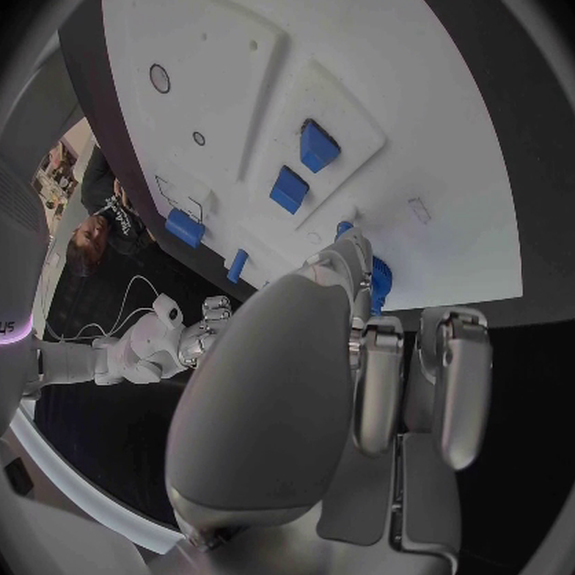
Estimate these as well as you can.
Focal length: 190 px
Distance from the surface at 176,339 to the surface at 215,219? Roughly is fine.
Answer: 19 centimetres
Can you tell me which is farther away, the surface at 157,347 or the surface at 387,161?
Answer: the surface at 157,347
Is the separation between the surface at 215,219 and the camera under 20 centimetres? Answer yes or no.
Answer: no
Measure the surface at 445,167 to the surface at 387,161, straight line. Roughly is fine.
Answer: 3 centimetres
which of the surface at 176,339 and the surface at 252,116 does the camera see from farther away
Answer: the surface at 176,339
Depth order question: does the surface at 165,234 come after the surface at 445,167 going away from the camera? Answer yes or no.
Answer: yes
